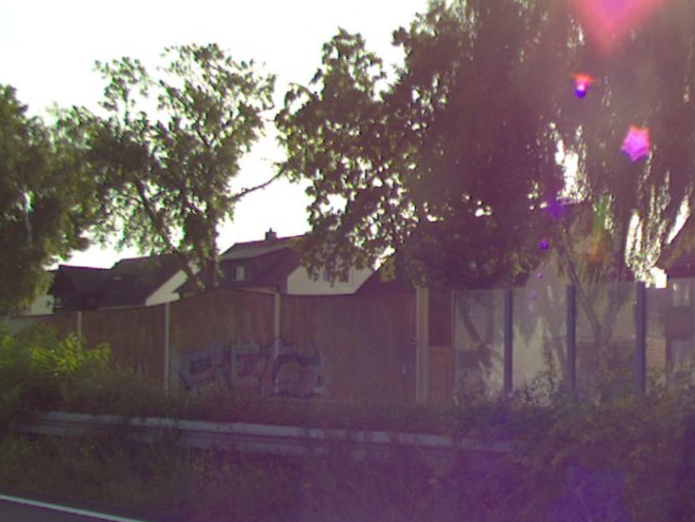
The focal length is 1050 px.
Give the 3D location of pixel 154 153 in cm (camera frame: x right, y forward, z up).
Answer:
(-764, 4500, 421)

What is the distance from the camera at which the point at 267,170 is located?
4520cm

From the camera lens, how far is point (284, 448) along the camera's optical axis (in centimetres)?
1065

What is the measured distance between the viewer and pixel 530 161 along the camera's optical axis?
94.6ft

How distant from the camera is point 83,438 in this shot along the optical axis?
13.4 metres

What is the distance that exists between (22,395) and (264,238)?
59.9 meters

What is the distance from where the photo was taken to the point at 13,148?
6083 cm

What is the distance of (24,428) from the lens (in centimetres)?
1512

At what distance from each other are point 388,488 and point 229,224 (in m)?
35.5

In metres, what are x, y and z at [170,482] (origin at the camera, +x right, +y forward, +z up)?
(-1.95, 12.07, -2.41)

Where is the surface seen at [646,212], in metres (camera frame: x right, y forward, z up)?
(8.38, 28.78, 1.34)

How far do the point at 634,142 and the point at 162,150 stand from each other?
765 inches

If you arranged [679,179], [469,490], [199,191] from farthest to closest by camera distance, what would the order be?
[199,191]
[679,179]
[469,490]

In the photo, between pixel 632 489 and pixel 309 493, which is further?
pixel 309 493

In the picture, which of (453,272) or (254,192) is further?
(254,192)

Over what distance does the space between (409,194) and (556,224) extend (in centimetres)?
694

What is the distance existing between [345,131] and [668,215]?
975 cm

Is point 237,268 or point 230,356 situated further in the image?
point 237,268

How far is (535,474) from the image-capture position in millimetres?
7775

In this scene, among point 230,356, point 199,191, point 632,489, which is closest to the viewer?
point 632,489

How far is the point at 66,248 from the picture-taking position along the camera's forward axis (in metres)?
64.7

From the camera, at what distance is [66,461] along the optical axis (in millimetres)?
12976

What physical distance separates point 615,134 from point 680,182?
2150mm
